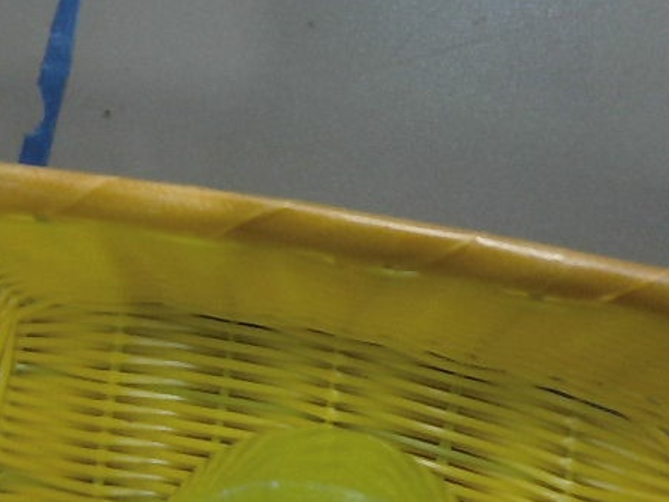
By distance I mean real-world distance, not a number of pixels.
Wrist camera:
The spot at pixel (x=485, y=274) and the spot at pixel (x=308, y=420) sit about 8.7 centimeters from each other.
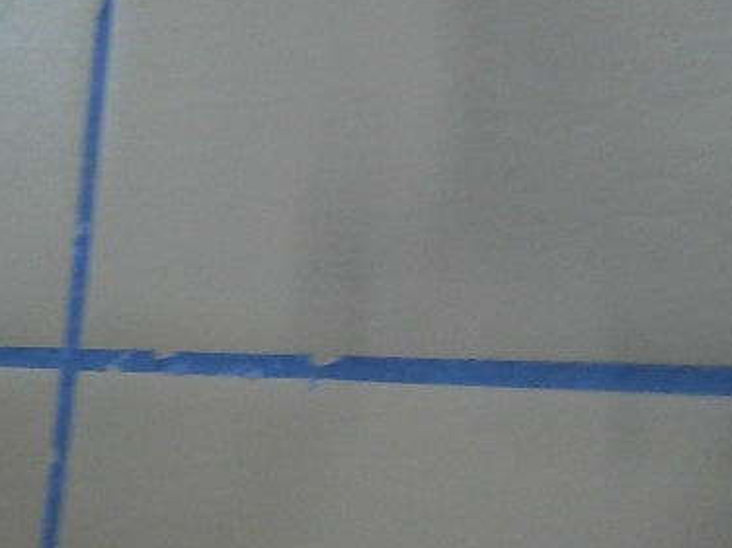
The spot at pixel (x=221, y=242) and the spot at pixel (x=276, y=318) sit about 4.5 centimeters from each other.
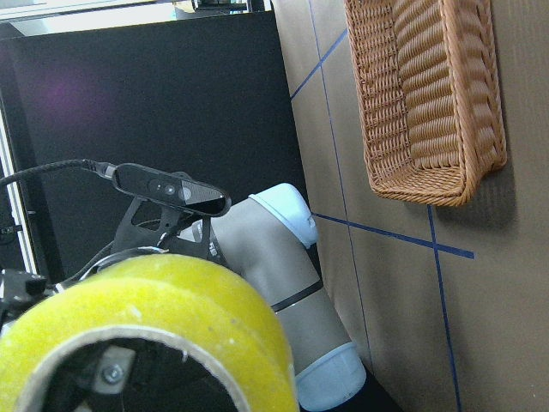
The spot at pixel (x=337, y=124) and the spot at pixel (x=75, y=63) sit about 90.9 centimeters from each other.
